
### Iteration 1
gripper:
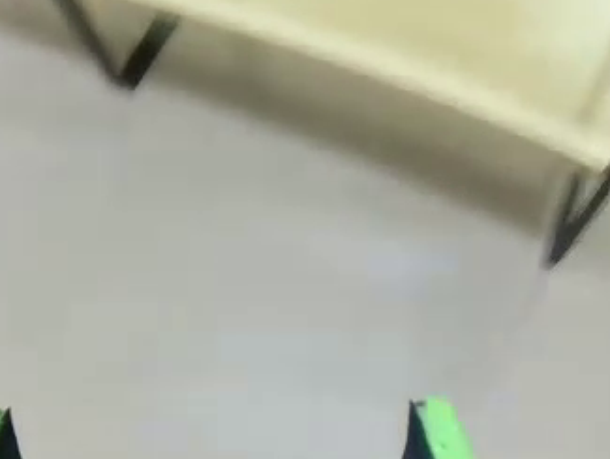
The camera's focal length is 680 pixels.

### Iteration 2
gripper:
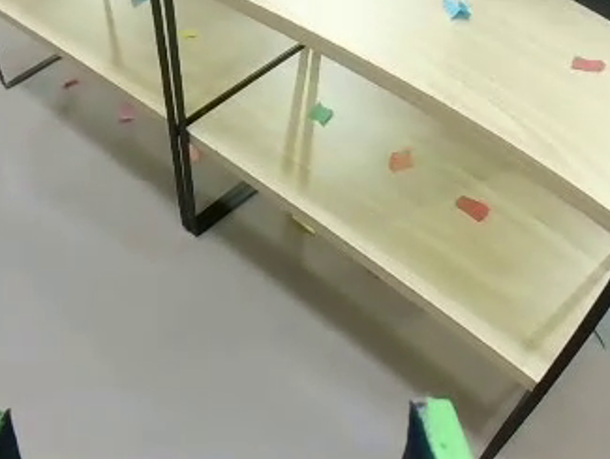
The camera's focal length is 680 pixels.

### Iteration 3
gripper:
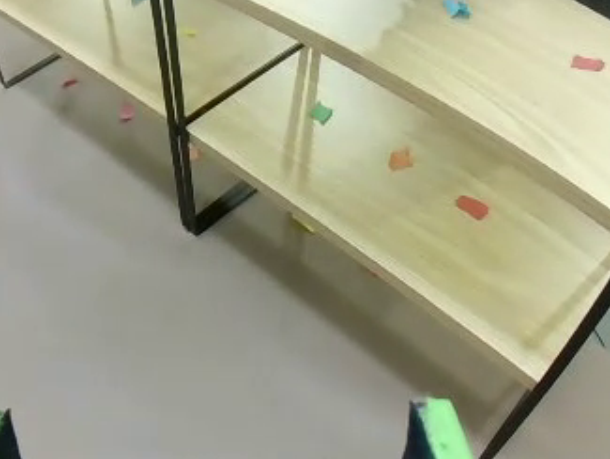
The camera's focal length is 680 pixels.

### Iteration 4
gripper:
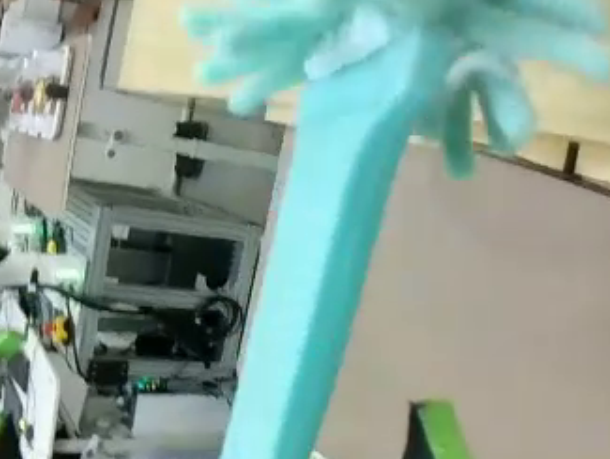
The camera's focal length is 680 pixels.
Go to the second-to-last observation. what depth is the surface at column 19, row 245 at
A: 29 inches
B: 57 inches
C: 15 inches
A
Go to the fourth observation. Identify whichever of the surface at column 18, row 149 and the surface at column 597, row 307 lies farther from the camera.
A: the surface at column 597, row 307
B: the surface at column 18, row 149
B
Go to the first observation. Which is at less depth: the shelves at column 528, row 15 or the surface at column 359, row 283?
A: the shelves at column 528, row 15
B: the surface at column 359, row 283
A
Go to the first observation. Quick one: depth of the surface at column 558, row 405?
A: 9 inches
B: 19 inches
B
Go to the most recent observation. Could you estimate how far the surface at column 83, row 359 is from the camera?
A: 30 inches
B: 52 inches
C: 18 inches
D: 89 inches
D
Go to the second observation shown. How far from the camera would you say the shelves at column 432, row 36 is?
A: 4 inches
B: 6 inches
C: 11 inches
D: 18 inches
D
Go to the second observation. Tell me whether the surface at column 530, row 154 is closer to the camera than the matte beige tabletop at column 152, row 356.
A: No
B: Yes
B
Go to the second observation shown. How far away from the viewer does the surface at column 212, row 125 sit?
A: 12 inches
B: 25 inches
B
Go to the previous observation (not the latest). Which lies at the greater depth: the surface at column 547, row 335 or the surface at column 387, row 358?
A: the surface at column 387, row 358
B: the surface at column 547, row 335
A
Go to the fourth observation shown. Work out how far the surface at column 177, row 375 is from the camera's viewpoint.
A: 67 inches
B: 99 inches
B
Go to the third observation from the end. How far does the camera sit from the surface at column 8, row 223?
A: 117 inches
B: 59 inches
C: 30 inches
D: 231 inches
C
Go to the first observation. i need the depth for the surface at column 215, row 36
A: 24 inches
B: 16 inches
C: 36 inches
A
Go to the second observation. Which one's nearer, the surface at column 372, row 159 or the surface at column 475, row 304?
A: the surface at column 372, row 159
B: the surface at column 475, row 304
B
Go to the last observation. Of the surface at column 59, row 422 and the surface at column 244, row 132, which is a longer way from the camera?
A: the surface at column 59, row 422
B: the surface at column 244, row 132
B
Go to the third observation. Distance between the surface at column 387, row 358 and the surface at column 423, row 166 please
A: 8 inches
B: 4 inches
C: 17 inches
A
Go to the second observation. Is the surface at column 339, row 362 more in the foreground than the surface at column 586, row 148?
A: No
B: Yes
A
